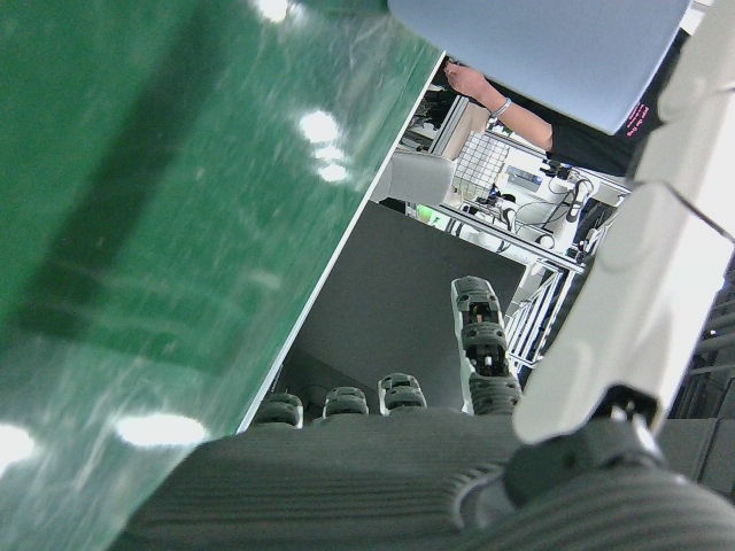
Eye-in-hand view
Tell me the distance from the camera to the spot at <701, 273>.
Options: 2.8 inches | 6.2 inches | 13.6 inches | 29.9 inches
2.8 inches

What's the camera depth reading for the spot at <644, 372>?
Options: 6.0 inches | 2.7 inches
2.7 inches

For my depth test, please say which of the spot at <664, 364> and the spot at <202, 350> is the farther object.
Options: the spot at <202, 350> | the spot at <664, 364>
the spot at <202, 350>

